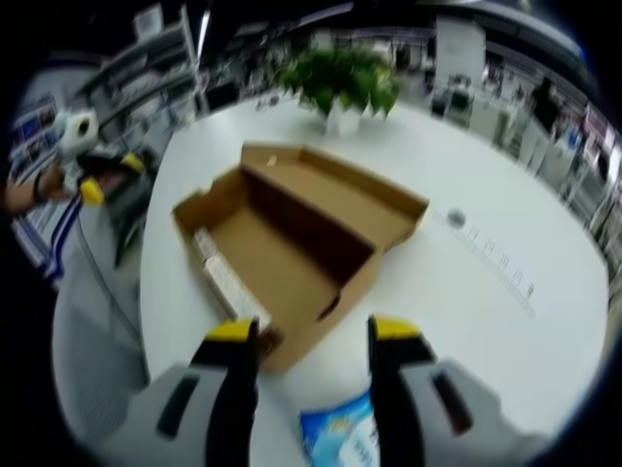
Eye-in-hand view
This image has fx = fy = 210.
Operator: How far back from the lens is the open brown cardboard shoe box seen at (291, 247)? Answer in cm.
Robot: 31.6 centimeters
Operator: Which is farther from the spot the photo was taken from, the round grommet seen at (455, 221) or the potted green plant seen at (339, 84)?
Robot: the potted green plant
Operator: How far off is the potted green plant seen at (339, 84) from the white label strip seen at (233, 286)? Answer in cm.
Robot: 52.0 centimeters
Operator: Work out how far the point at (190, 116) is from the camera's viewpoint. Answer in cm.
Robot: 110.2 centimeters
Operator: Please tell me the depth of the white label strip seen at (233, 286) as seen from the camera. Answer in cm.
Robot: 21.1 centimeters
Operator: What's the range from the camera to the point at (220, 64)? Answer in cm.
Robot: 401.8 centimeters
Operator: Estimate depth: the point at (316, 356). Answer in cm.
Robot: 20.8 centimeters
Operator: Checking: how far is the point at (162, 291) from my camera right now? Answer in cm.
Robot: 28.5 centimeters
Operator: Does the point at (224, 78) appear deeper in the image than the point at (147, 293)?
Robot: yes
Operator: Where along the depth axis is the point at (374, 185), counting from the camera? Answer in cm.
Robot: 33.8 centimeters
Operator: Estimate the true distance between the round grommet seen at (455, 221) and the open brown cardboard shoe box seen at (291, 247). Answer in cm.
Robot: 30.0 centimeters
